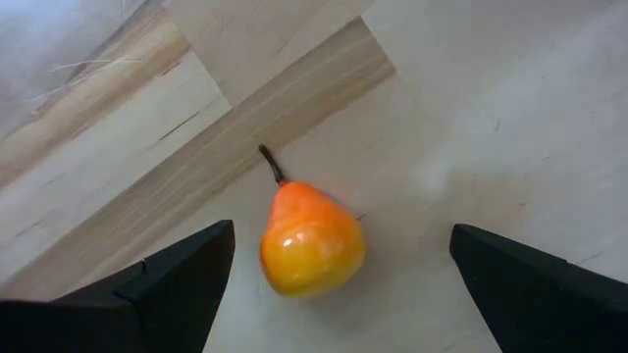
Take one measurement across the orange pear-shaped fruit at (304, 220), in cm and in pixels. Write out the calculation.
True size ≈ 2.8 cm
Endpoints: (268, 221), (358, 220)
Size in the image = √((358 - 268)² + (221 - 220)²) = 90 px
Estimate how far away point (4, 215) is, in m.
0.127
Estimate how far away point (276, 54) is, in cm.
10.6
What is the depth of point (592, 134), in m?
0.098
